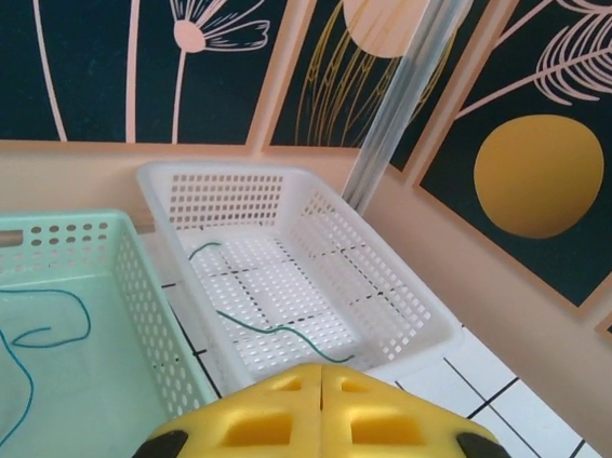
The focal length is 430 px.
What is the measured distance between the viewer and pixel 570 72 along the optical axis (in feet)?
1.807

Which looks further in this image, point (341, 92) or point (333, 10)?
point (341, 92)

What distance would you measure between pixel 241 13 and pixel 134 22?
4.84 inches

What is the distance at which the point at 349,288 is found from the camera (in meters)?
0.565

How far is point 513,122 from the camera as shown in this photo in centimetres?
61.5

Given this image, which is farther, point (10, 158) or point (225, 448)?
point (10, 158)

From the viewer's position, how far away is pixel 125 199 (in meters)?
0.560

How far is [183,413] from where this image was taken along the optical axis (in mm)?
344

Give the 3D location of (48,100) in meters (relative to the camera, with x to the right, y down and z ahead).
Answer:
(-0.262, -0.130, 0.437)

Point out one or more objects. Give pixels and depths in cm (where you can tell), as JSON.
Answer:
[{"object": "white basket", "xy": [404, 325], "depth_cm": 50.0}, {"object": "green cable", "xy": [287, 328]}, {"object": "blue cable", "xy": [21, 364]}]

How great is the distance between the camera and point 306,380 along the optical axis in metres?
0.082

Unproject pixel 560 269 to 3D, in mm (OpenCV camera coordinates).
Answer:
(357, 57, 587)

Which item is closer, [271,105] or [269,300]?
[269,300]

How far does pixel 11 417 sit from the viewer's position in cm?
33.5

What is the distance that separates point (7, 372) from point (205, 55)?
14.92 inches

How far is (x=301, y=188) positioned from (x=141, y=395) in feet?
1.164

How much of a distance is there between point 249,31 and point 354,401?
52.4cm

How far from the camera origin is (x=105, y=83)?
45.8 cm
